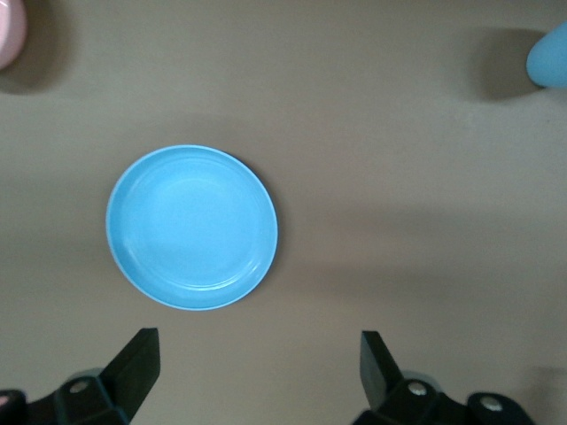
How far back from the lens is the blue plate near (191, 227)? In this image, the depth of the blue plate near (191, 227) is roughly 41.5 cm.
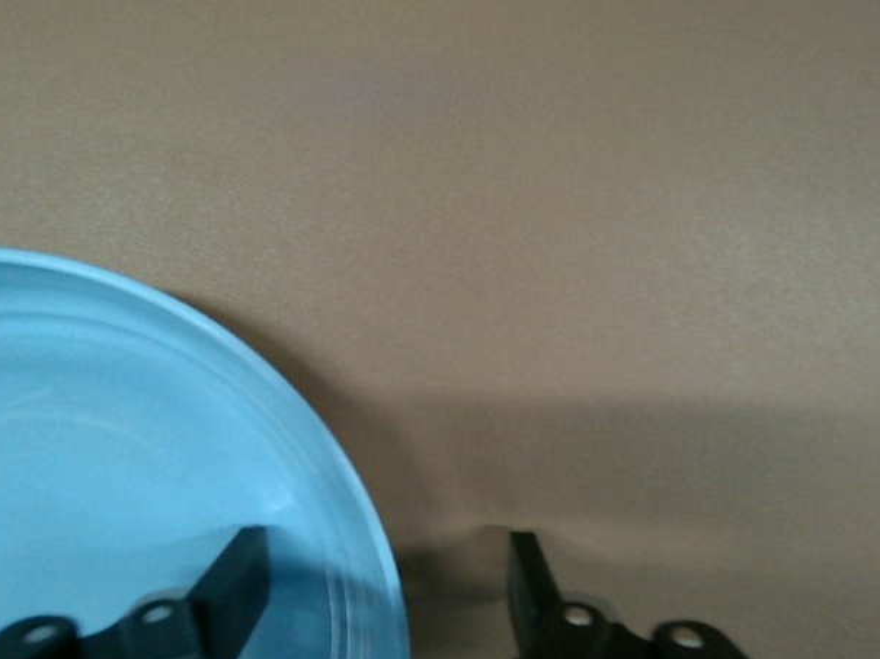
How far back from the lens is the blue plate near (121, 480)? In this image, the depth of the blue plate near (121, 480) is roughly 14.5 cm.
